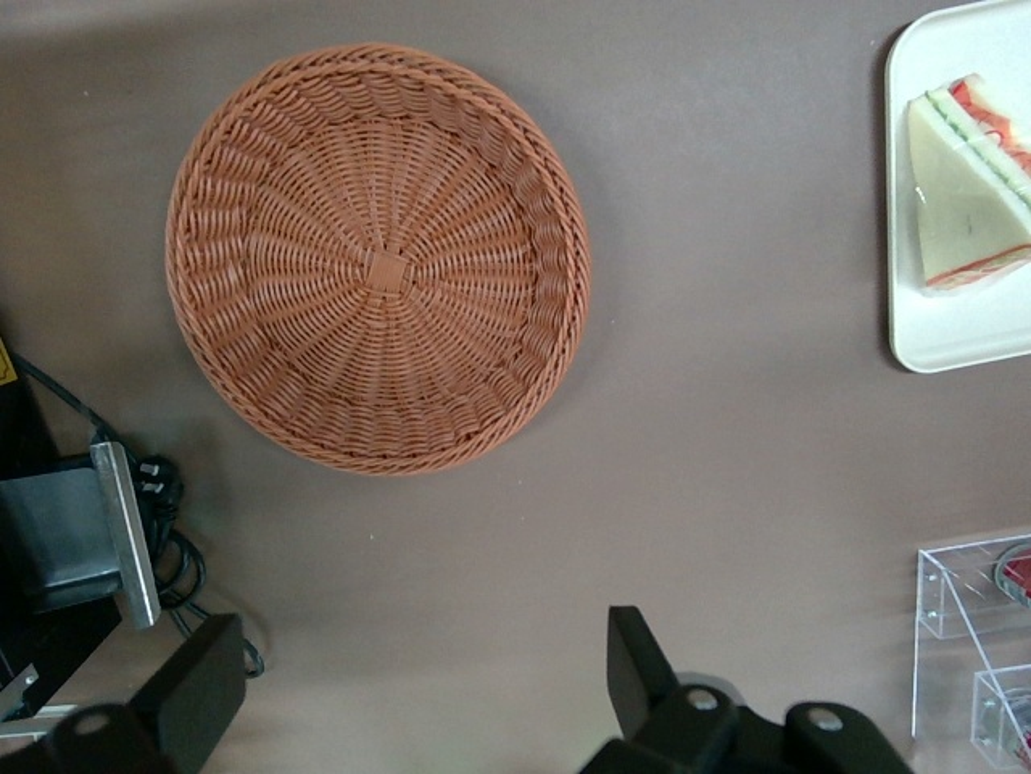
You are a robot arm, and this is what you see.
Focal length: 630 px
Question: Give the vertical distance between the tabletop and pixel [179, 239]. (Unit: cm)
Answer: ~5.2cm.

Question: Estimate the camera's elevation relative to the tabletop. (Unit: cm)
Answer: ~49.4cm.

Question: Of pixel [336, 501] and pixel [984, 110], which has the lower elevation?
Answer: Pixel [336, 501].

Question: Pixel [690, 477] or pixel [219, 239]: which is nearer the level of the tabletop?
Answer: Pixel [690, 477].

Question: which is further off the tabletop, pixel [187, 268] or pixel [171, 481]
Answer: Pixel [187, 268].

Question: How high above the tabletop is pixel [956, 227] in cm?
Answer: ~4.3cm.

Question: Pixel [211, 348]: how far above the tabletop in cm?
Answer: ~5.0cm.

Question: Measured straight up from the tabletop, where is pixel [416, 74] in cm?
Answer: ~5.6cm.

